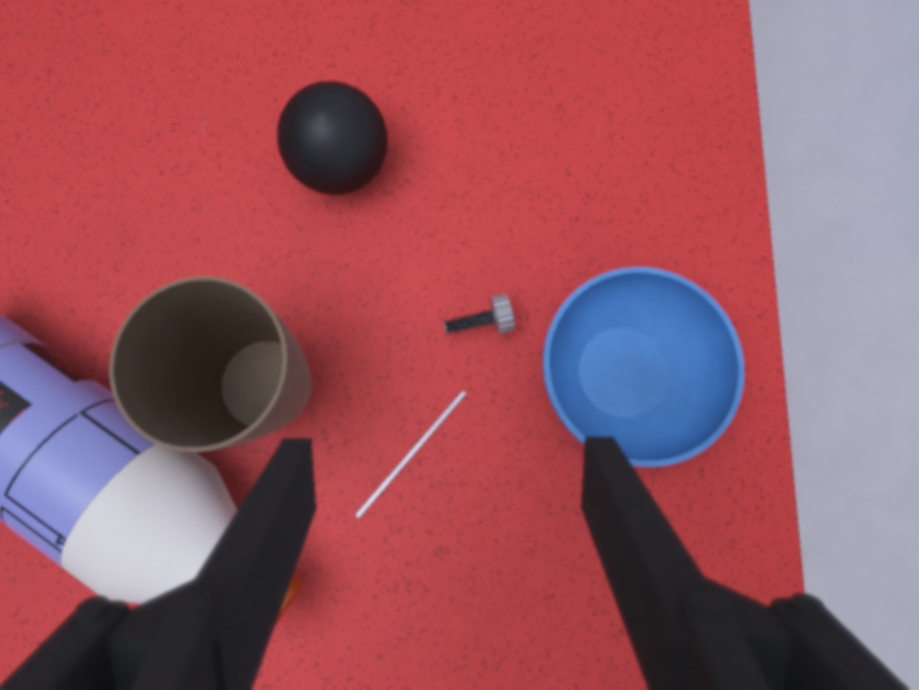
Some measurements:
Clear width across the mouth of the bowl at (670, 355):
8 centimetres
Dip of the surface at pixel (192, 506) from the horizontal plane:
51°
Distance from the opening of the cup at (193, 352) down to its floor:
9 centimetres
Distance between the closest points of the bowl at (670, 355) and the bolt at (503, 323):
2 centimetres
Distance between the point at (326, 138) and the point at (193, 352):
11 centimetres
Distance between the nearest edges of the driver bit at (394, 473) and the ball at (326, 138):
11 centimetres
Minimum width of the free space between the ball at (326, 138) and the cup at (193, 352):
7 centimetres
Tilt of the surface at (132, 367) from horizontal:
87°
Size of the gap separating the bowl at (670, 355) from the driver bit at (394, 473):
4 centimetres
